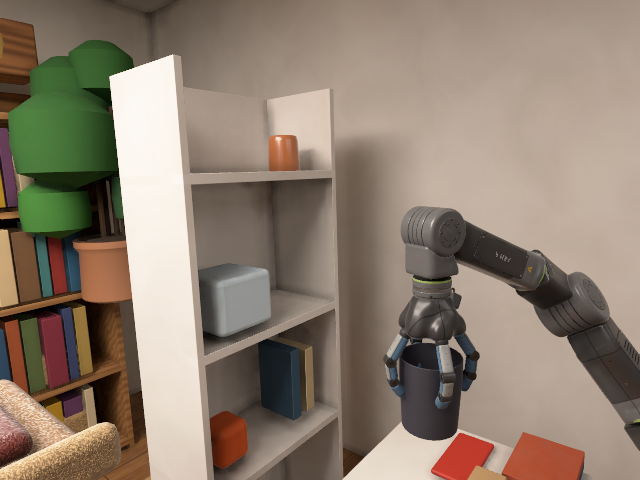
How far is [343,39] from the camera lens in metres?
2.047

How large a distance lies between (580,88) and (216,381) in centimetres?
171.6

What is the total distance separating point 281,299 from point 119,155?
2.673 feet

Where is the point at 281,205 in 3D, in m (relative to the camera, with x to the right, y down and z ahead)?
(-0.164, -0.147, 1.829)

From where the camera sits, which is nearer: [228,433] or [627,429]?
[627,429]

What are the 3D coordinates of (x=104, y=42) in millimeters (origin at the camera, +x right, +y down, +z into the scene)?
(-1029, -943, 2045)

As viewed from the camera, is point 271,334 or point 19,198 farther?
point 19,198

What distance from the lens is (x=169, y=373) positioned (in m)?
1.324

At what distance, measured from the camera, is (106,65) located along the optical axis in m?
2.001

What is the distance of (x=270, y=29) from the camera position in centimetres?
232.2

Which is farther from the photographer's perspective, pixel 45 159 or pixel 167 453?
pixel 45 159

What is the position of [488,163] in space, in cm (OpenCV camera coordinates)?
(67.3, -30.6, 171.1)

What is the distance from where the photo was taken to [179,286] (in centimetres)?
121.9

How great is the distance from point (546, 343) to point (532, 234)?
0.431 metres

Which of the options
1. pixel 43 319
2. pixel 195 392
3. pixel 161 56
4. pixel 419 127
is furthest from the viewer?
pixel 161 56

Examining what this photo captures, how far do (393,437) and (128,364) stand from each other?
2.344 metres

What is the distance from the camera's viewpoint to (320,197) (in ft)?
5.544

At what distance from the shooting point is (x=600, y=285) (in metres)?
1.530

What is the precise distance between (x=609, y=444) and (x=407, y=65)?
1.690 metres

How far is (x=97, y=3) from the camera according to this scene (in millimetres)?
2720

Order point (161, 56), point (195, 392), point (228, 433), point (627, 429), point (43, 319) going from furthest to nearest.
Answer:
point (161, 56) > point (43, 319) > point (228, 433) > point (195, 392) > point (627, 429)

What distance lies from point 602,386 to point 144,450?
8.046 ft

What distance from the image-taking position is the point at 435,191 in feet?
6.124
